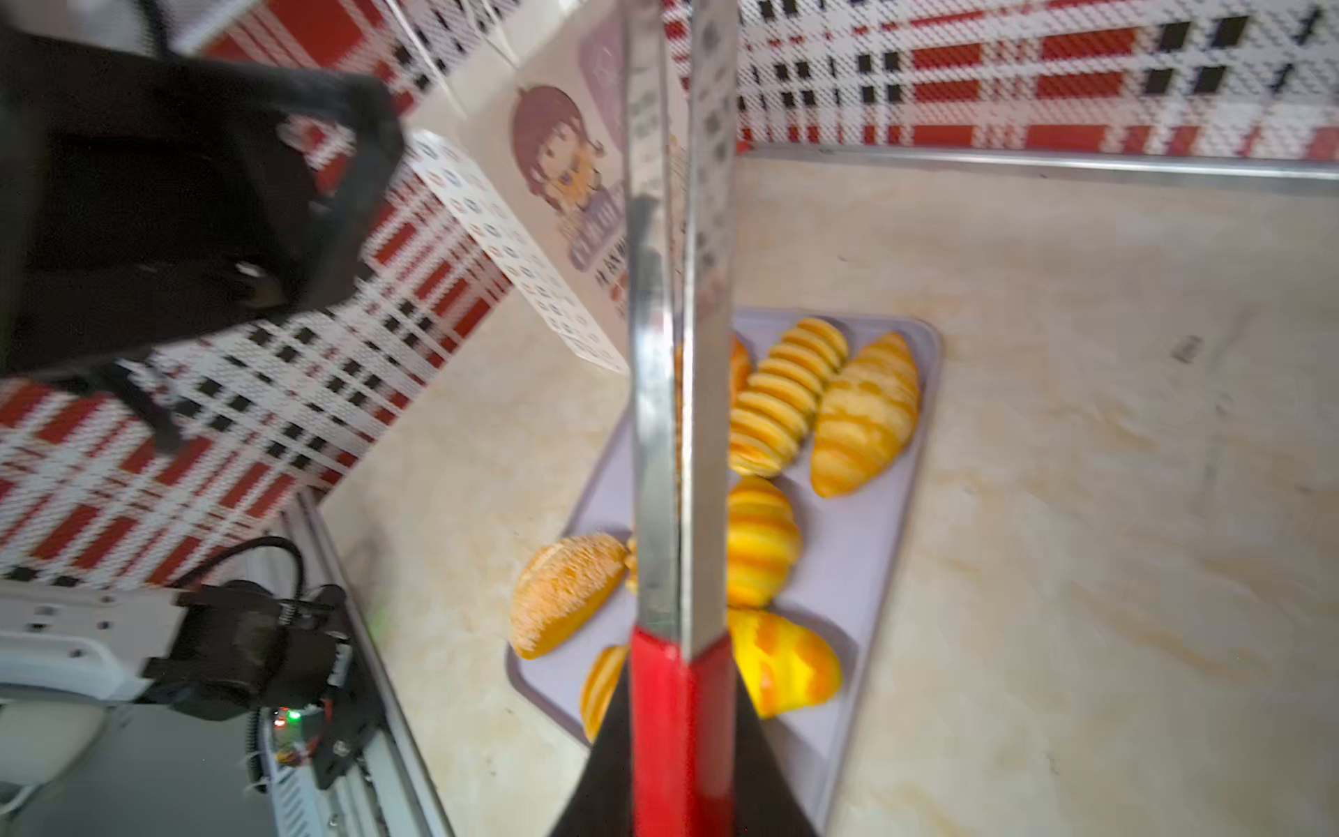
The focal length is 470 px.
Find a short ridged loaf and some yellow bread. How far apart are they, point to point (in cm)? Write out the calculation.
Short ridged loaf: at (774, 408), depth ~ 37.4 cm
Yellow bread: at (872, 399), depth ~ 33.5 cm
Difference across the image ~ 6.2 cm
Depth difference = 37.4 - 33.5 = 3.9 cm
Straight-line distance = sqrt(difference across the image**2 + depth difference**2) = sqrt(6.2**2 + 3.9**2) = 7.3 cm
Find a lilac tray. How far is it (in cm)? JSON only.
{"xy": [834, 594], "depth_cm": 32.3}
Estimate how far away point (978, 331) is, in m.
0.380
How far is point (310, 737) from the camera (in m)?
0.436
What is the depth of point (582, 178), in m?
0.395
